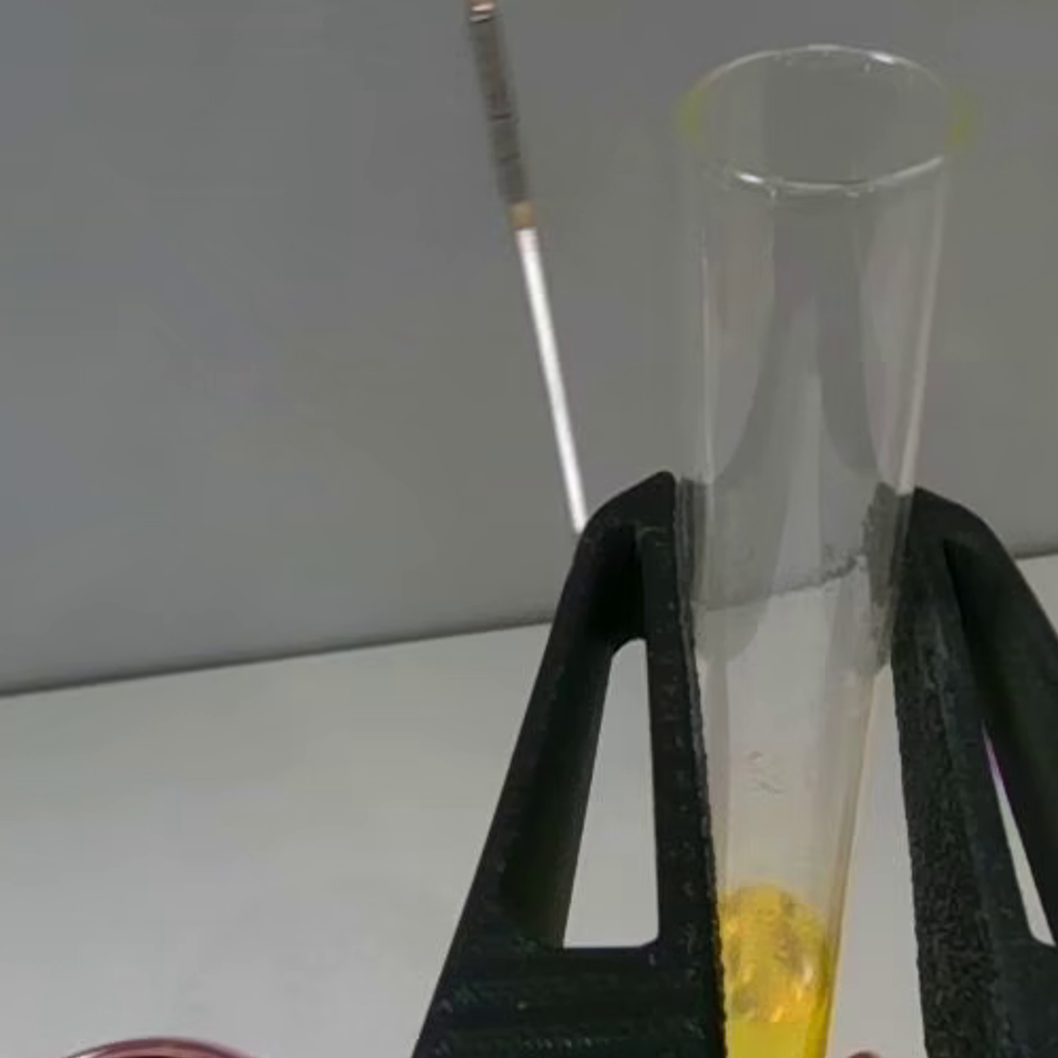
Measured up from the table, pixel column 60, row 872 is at 0.0 centimeters.
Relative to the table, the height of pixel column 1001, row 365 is 8.1 centimeters.
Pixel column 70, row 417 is 10.7 centimeters above the table.
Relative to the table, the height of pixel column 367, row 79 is 18.9 centimeters.
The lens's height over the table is 34.0 centimeters.
